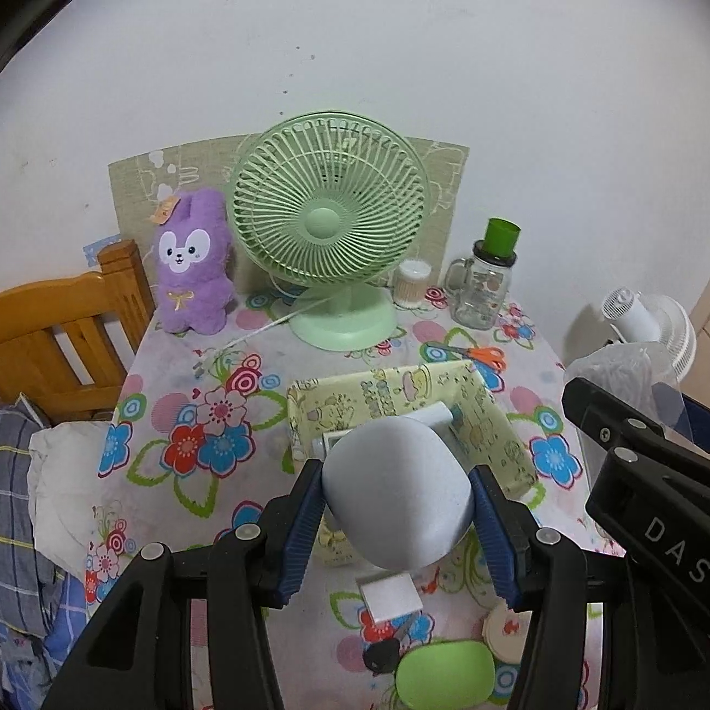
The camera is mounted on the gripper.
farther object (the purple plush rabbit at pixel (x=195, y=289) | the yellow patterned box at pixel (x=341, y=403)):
purple plush rabbit
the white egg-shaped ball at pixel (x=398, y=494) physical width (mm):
45
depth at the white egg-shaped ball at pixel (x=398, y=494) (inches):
3.9
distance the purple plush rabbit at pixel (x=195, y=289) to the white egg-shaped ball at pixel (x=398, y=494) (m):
0.464
